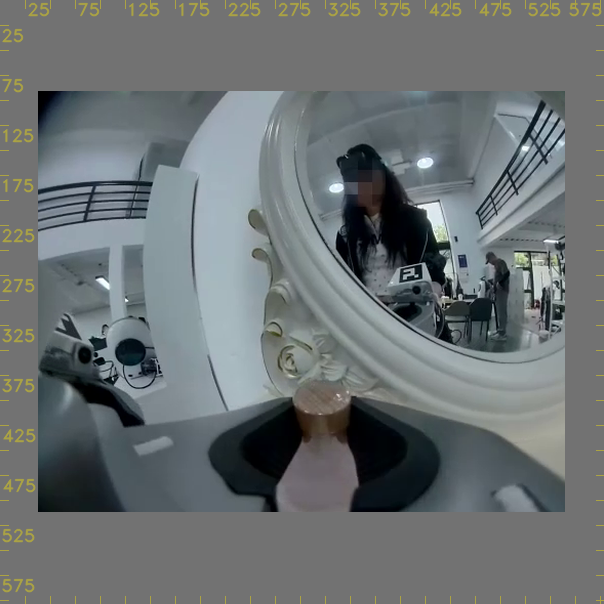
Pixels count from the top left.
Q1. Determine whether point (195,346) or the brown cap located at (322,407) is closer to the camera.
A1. The brown cap located at (322,407)

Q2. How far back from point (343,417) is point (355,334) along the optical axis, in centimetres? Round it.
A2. 6 centimeters

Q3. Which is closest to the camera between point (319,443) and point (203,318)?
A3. Point (319,443)

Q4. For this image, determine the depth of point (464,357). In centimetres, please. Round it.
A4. 9 centimeters

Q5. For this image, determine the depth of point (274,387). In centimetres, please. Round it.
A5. 25 centimeters

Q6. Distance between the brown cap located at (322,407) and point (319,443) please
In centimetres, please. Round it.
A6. 3 centimeters

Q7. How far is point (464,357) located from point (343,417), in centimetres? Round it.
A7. 13 centimeters

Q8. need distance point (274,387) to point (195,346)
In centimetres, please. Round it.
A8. 67 centimeters

